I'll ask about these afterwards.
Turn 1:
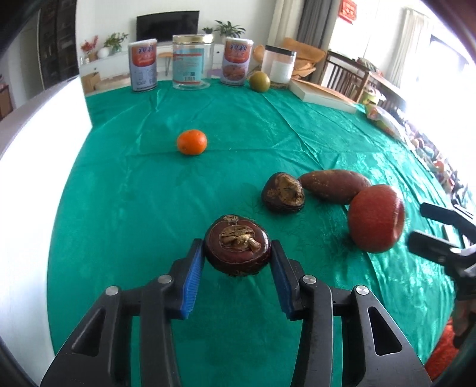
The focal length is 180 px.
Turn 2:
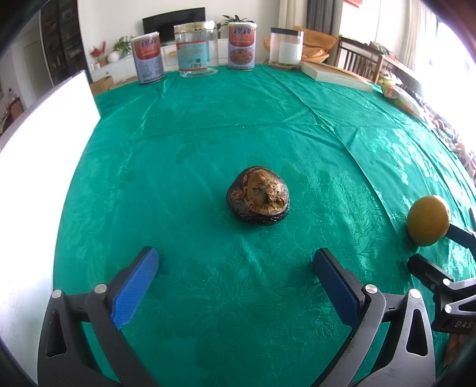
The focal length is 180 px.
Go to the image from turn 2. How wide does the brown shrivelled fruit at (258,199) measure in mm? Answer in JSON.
{"answer_mm": 41}

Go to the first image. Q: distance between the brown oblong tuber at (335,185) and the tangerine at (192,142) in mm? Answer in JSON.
{"answer_mm": 159}

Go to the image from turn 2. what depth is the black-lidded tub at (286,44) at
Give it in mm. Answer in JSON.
{"answer_mm": 314}

